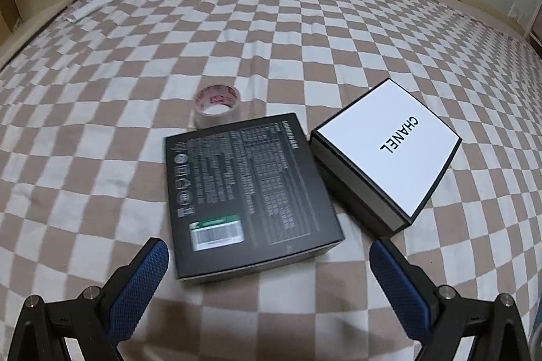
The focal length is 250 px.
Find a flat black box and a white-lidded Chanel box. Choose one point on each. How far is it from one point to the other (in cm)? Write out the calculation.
Flat black box: pixel (249, 192), depth ≈ 14.7 cm
White-lidded Chanel box: pixel (385, 151), depth ≈ 16.0 cm
Gap in the image plane ≈ 9.8 cm
Depth gap = 16.0 − 14.7 = 1.3 cm
Total distance = √(gap in the image plane² + depth gap²) = √(9.8² + 1.3²) = 9.9 cm
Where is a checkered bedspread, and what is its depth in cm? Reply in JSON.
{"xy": [269, 35], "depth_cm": 31.2}
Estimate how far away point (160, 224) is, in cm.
17.7
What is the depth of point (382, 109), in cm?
18.2
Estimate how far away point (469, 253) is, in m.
0.161
